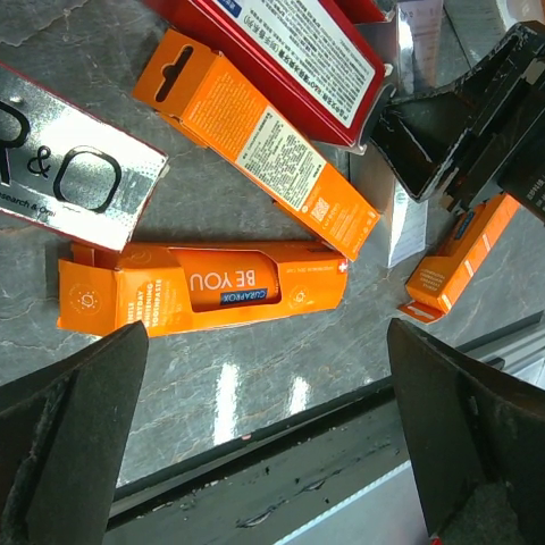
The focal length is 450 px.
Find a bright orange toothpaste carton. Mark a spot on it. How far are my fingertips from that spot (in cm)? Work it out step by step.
Where the fingertips would meet: at (266, 330), depth ≈ 14.9 cm
Bright orange toothpaste carton: at (442, 275), depth ≈ 39.8 cm
Ahead = object depth − fingertip depth = 39.8 − 14.9 = 24.9 cm
Right of the fingertips ≈ 15.5 cm
Down from the fingertips ≈ -1.8 cm
Distance = √(ahead² + right² + down²) = √(24.9² + 15.5² + (-1.8)²) = 29.4 cm
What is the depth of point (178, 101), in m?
0.198
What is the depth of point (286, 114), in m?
0.239
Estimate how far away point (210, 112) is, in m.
0.205
